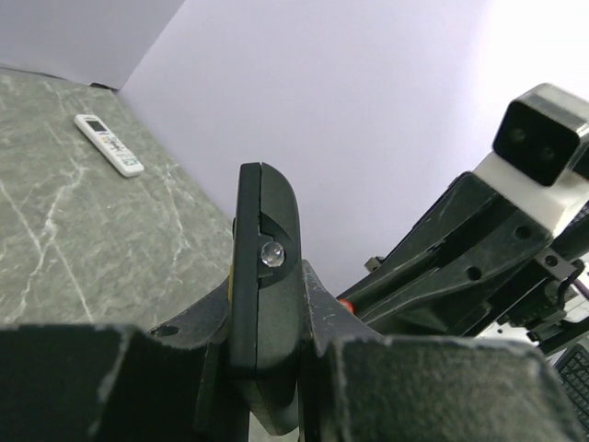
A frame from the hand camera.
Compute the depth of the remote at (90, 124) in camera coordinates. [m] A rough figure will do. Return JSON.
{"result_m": 0.60}
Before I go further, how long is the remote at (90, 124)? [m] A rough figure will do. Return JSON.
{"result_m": 0.14}
